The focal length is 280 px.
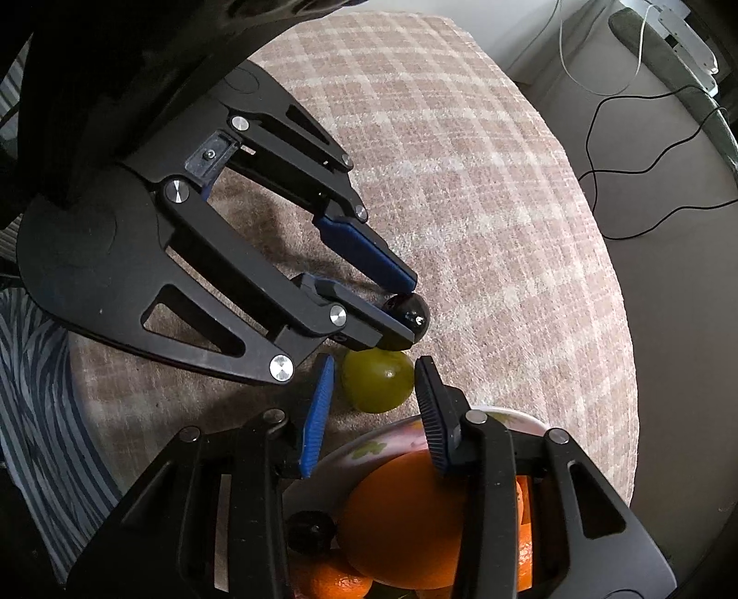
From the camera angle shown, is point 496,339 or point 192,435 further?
point 496,339

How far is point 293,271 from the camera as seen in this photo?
14.7cm

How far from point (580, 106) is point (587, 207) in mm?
347

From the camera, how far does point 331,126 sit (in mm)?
169

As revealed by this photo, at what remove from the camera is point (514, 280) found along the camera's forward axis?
0.17 meters

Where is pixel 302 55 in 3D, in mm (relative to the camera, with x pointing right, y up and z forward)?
(-61, 209, 182)

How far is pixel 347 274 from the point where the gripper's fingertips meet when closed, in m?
0.05

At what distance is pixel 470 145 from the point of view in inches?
7.15

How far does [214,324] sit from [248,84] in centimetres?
9.3

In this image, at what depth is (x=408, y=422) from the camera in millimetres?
108

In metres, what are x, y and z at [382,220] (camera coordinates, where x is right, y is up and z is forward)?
(0.006, 0.041, 0.161)

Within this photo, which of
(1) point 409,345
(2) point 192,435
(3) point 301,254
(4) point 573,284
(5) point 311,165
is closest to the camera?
(2) point 192,435

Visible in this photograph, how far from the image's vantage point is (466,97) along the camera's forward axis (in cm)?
19.5

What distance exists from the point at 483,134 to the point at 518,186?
51mm

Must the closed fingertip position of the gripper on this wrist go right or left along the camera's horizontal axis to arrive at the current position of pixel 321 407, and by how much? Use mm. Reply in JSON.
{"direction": "left", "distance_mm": 18}

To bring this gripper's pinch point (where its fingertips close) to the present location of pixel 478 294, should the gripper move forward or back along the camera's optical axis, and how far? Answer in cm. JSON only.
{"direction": "forward", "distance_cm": 3.1}

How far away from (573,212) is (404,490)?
234mm

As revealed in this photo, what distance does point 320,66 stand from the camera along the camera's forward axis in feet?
0.59

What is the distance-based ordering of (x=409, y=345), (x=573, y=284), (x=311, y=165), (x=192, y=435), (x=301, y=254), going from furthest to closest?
1. (x=573, y=284)
2. (x=301, y=254)
3. (x=409, y=345)
4. (x=311, y=165)
5. (x=192, y=435)

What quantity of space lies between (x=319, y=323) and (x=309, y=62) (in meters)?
0.23

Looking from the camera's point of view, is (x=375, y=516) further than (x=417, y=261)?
No

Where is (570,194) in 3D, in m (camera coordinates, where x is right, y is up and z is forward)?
(0.173, 0.084, 0.191)

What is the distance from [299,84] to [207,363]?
21.1cm

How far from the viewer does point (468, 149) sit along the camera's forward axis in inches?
7.10

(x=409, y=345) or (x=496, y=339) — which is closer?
(x=409, y=345)

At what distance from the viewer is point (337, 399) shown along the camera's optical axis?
0.449 ft

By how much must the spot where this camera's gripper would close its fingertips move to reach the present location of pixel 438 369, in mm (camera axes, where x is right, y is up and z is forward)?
(36, -6, 19)
